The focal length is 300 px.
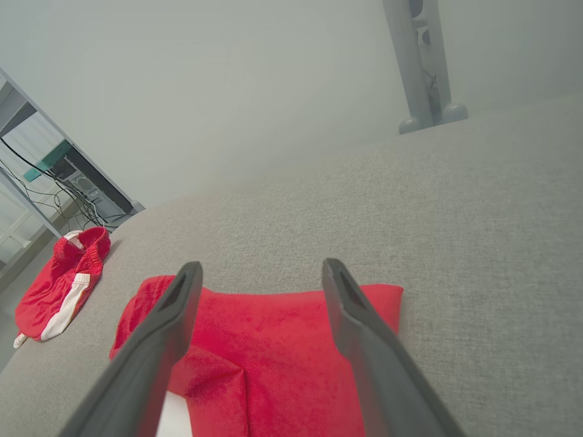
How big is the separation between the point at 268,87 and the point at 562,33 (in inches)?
18.33

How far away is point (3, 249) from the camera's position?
1501 millimetres

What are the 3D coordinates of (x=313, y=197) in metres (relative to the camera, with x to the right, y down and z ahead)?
(0.023, -0.022, 0.326)

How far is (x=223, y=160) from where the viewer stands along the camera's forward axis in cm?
80.3

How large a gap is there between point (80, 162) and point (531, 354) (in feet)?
4.760

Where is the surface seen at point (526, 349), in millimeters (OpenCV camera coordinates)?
(113, 63, 153)

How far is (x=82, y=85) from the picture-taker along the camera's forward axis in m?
0.728

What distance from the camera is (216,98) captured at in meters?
0.665

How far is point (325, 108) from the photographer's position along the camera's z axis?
0.620 metres

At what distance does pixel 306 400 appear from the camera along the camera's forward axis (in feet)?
0.522

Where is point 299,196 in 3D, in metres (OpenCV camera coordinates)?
(0.009, -0.025, 0.342)

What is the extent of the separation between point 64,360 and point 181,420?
0.850ft

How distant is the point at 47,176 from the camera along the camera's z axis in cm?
116.3

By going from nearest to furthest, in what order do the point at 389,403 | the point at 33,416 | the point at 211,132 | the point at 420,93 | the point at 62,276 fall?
the point at 389,403, the point at 33,416, the point at 62,276, the point at 420,93, the point at 211,132

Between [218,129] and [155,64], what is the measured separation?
0.653 feet

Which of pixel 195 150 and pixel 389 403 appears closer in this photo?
pixel 389 403

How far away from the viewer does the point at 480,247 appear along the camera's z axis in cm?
20.0

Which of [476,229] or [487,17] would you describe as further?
[487,17]

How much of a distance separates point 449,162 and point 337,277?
0.224 metres

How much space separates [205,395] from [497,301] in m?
0.173

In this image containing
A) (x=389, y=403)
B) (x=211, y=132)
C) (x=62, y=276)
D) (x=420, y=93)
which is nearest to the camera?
(x=389, y=403)

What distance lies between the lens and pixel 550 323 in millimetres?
156
